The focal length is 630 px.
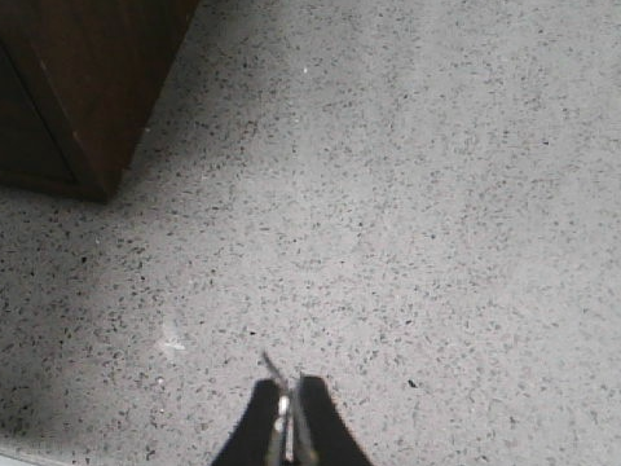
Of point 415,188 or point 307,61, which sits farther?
point 307,61

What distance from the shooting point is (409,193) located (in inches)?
12.60

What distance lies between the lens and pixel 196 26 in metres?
0.383

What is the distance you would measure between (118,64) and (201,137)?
0.199 feet

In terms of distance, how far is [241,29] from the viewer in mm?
382

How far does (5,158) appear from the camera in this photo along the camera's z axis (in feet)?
0.972

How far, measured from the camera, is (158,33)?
0.336m

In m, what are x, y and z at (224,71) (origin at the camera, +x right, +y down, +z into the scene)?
(-0.049, -0.092, 0.364)

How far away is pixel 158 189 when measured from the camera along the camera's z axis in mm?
322

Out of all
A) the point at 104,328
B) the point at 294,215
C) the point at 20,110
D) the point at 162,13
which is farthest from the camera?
the point at 162,13

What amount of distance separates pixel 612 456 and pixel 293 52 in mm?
261

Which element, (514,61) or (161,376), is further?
(514,61)

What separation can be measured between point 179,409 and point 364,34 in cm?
24.0

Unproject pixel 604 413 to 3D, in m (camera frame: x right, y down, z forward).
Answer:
(0.120, 0.074, 0.263)

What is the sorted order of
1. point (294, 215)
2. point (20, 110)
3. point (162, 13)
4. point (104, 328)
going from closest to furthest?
point (20, 110), point (104, 328), point (294, 215), point (162, 13)

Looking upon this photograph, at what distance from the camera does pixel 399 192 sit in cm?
32.1

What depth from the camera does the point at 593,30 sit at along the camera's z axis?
0.377 metres

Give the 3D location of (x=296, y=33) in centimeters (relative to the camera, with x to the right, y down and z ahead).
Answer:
(-0.8, -11.8, 38.0)

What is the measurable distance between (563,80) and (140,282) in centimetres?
25.1

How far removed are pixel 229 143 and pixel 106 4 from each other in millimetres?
92

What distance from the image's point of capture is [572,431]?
0.850 ft

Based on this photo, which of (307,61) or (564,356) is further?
(307,61)

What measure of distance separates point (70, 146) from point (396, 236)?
155 mm
